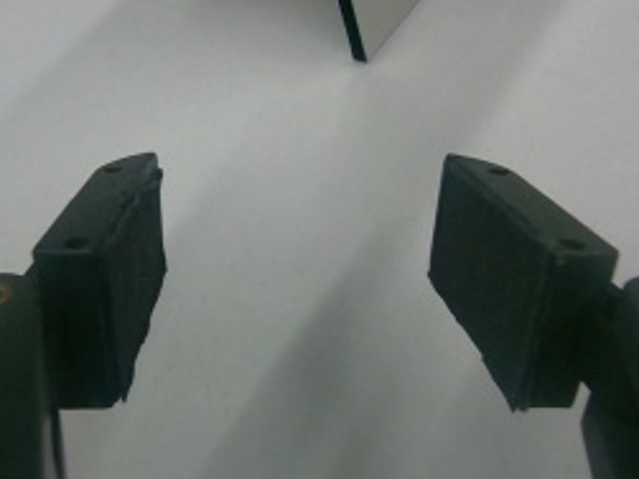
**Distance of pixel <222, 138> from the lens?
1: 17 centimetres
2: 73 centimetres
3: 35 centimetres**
1

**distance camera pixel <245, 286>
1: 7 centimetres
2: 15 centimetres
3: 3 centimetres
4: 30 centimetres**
2

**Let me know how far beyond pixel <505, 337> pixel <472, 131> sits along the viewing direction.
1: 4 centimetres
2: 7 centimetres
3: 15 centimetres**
2

